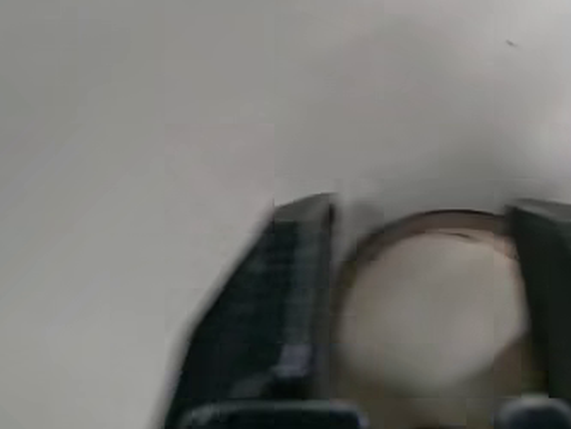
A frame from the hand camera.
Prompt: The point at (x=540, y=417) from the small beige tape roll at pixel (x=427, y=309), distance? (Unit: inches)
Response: 2.2 in

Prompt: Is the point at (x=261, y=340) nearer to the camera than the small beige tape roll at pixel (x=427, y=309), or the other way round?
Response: the point at (x=261, y=340)

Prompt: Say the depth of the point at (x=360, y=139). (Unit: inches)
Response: 4.5 in

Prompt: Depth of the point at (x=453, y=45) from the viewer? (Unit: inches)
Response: 4.6 in

